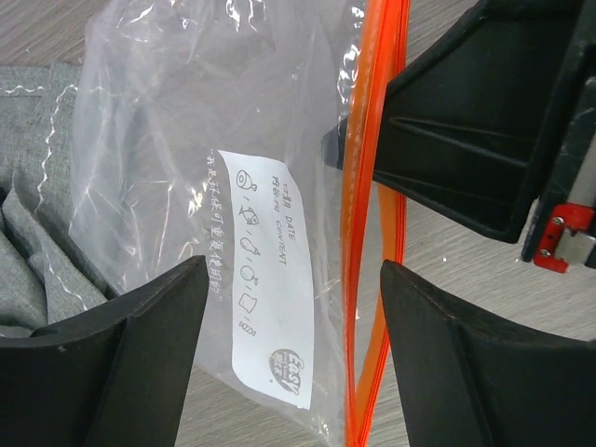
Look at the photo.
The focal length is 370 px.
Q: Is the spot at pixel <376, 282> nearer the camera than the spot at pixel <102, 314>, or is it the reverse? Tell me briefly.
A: Going with the spot at pixel <102, 314>.
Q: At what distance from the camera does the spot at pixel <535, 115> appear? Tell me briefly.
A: Roughly 0.096m from the viewpoint.
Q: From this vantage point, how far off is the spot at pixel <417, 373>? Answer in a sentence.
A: It's 0.105m away.
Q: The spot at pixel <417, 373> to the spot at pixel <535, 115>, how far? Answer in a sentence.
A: I'd say 0.078m.
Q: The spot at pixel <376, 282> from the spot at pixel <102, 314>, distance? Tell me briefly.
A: About 0.222m.
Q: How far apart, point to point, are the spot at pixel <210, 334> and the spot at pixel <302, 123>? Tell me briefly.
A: 0.187m or so.
